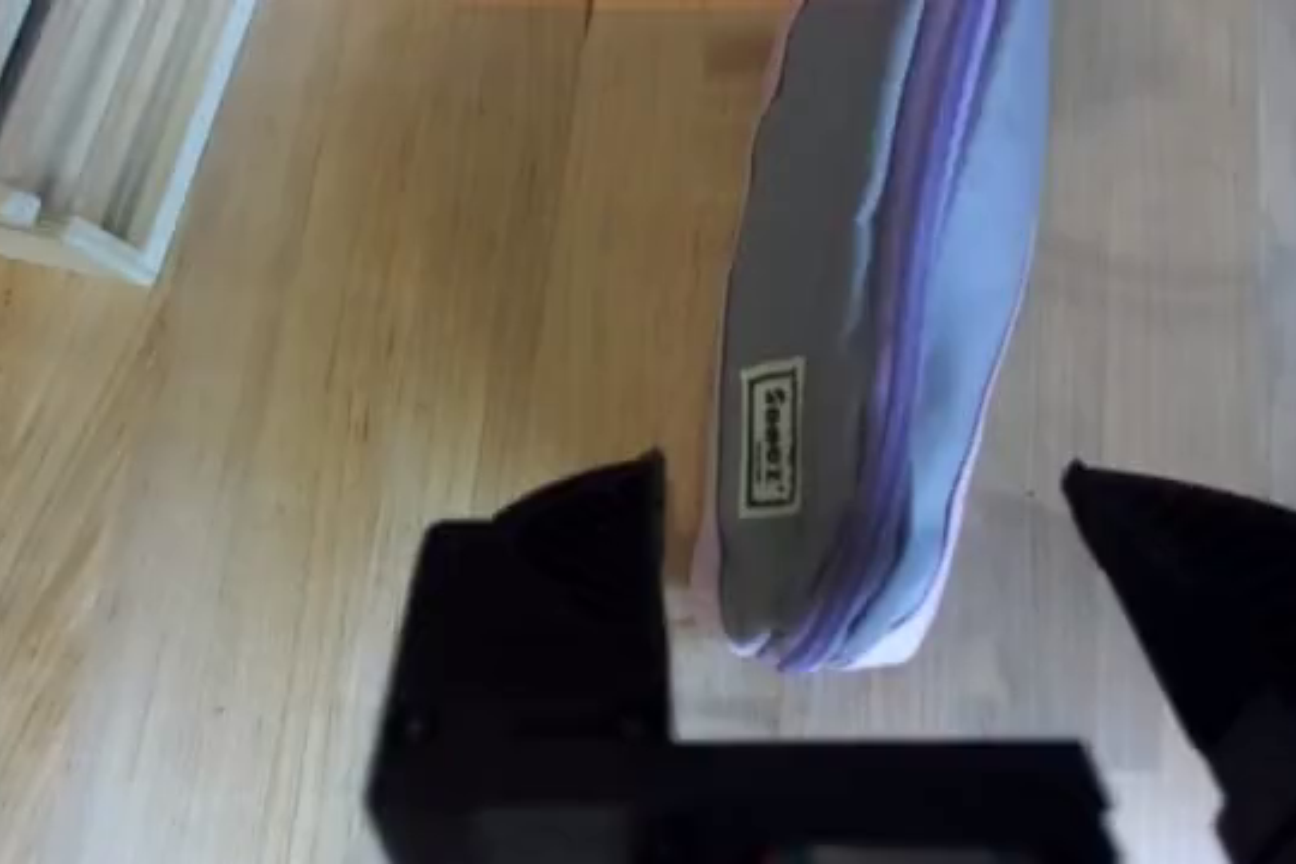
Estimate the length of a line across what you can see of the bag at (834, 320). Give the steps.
Real size ≈ 7.3 cm
Edge pixels: (727, 301), (1004, 351)
Apparent size = √((1004 - 727)² + (351 - 301)²) = 281 px
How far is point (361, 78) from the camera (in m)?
0.324
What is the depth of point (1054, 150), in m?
0.293
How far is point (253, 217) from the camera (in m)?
0.317
